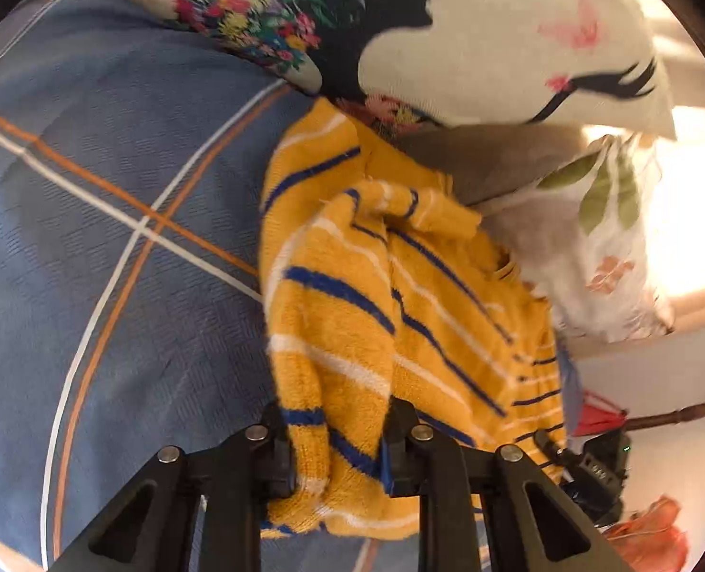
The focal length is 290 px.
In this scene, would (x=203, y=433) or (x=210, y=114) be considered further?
(x=210, y=114)

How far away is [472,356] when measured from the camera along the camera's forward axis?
185mm

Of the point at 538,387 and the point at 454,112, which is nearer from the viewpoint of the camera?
the point at 454,112

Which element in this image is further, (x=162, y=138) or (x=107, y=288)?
(x=162, y=138)

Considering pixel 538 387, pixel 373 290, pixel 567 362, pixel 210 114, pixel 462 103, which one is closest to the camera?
pixel 373 290

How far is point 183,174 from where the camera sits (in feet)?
0.36

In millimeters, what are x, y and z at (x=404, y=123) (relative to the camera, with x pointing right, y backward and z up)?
(40, -194, 122)

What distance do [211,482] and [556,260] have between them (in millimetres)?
362

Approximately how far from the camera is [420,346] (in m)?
0.15

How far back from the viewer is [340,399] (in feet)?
0.27

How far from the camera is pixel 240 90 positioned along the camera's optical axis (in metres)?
0.13

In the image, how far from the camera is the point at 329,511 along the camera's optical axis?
7.1 centimetres

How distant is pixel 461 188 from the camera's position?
0.29 meters

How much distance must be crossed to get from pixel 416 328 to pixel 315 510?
4.00 inches

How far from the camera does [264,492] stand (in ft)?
0.20

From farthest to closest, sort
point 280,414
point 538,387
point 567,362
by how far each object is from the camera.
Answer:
point 567,362 > point 538,387 > point 280,414

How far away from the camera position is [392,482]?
0.207 feet

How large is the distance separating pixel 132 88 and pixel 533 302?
16.41 inches

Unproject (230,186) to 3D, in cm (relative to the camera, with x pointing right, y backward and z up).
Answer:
(-5.6, -12.3, 4.7)

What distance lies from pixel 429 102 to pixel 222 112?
0.414 feet

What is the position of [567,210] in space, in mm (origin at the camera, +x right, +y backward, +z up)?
(208, -221, 75)

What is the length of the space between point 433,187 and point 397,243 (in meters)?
0.10

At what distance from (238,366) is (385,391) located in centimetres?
6.0
